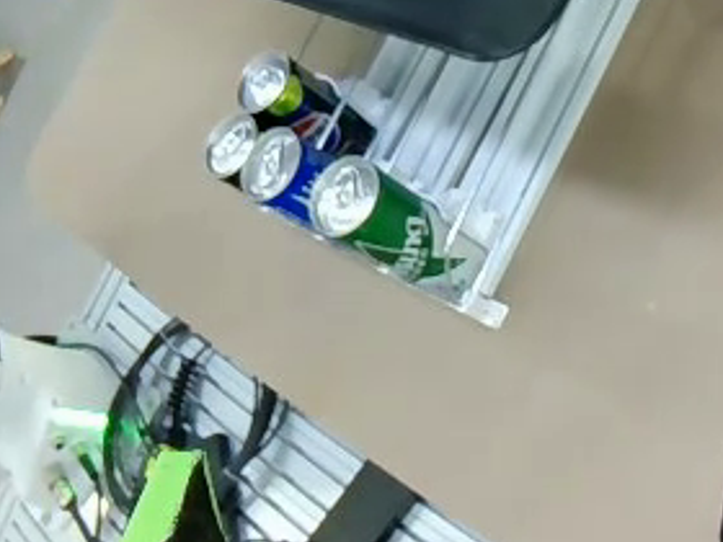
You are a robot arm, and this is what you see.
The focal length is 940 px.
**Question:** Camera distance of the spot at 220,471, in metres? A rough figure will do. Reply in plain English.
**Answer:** 0.95 m or so.

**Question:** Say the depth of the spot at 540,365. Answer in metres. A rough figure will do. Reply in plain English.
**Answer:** 0.61 m from the camera.

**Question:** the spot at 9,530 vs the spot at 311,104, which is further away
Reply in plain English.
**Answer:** The spot at 9,530, I'd say.

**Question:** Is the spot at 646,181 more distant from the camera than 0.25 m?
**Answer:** Yes.

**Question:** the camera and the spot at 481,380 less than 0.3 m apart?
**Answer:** No.

